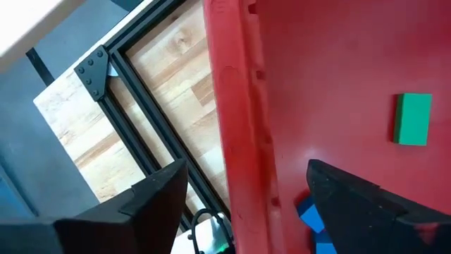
Q1. How long is the green block near <414, 102>?
A1. 60 millimetres

Q2. What's the distance from my viewpoint to the green block near <414, 102>?
A2. 268 millimetres

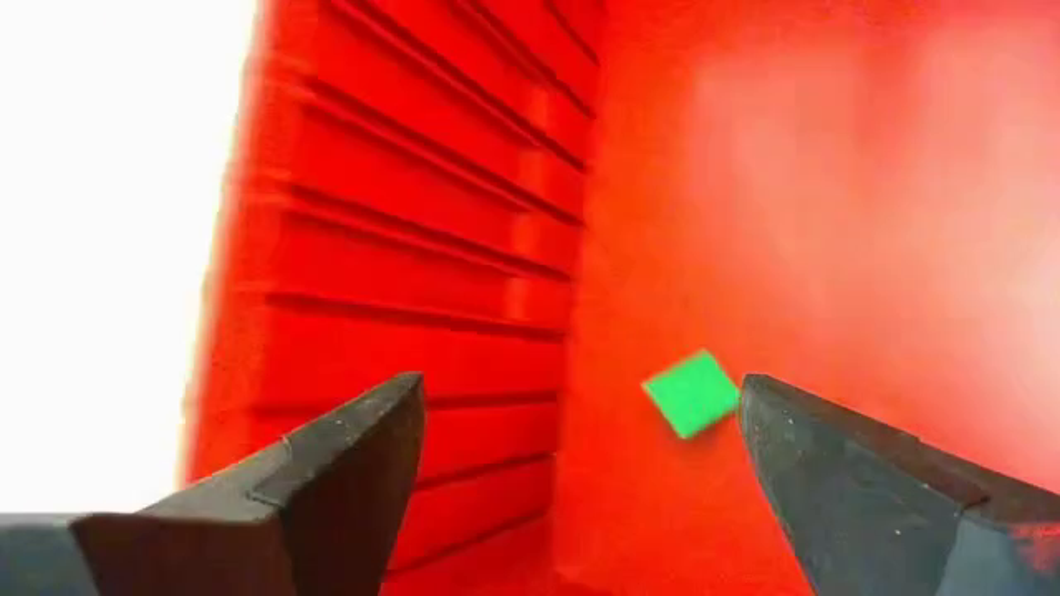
Q3. What's the distance from my viewpoint to the small green block near <693, 391>?
A3. 260 millimetres

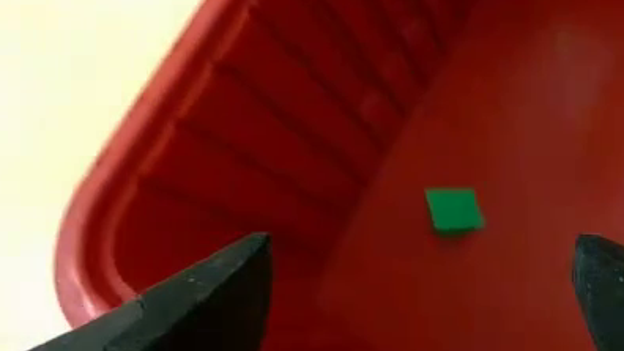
Q4. What's the distance from my viewpoint to the small green block near <456, 214>?
A4. 362 millimetres

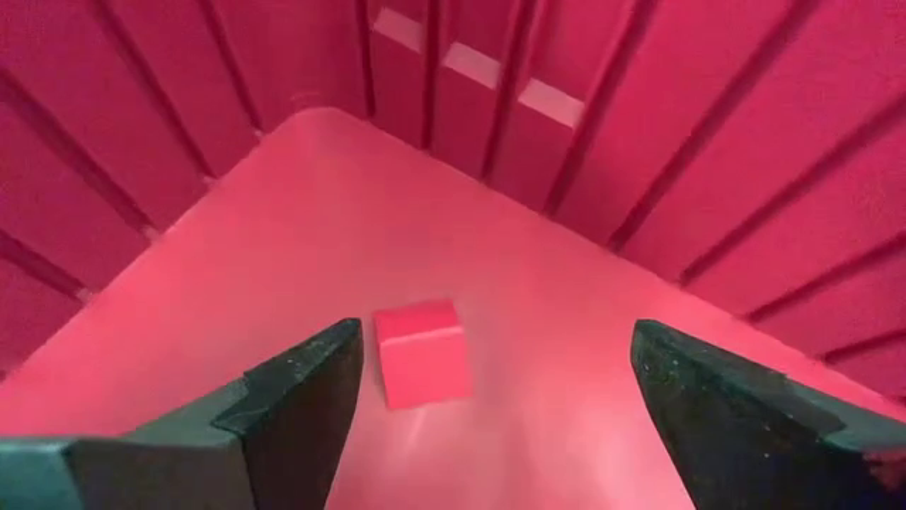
Q5. What's the distance from my viewpoint to the red block near <419, 327>?
A5. 166 millimetres

